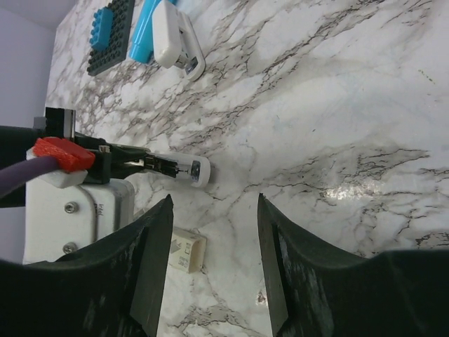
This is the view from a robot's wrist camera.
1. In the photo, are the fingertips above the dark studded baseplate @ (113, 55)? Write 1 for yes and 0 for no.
0.
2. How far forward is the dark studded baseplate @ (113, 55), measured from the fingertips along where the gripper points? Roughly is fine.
About 0.36 m along the axis.
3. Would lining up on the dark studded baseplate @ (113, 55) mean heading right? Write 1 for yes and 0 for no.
0
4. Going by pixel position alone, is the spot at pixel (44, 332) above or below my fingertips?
The spot at pixel (44, 332) appears below the fingertips in the image.
